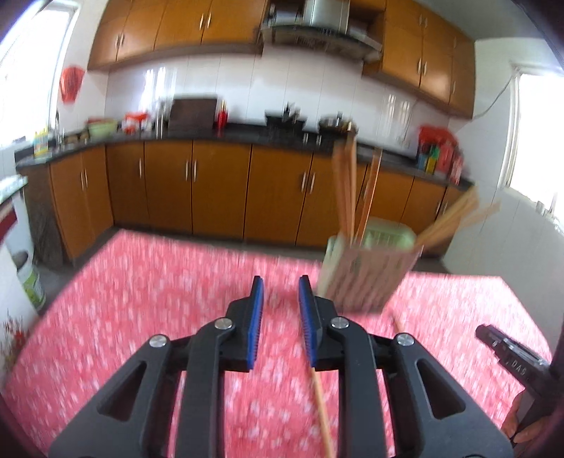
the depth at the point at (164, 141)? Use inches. 45.7 in.
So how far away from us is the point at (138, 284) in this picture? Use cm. 30.0 cm.
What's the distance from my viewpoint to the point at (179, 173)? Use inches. 50.0 in.
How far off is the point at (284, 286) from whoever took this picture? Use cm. 36.8 cm.
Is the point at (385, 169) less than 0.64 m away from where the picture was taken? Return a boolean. False
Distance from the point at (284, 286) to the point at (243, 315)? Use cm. 29.1 cm.
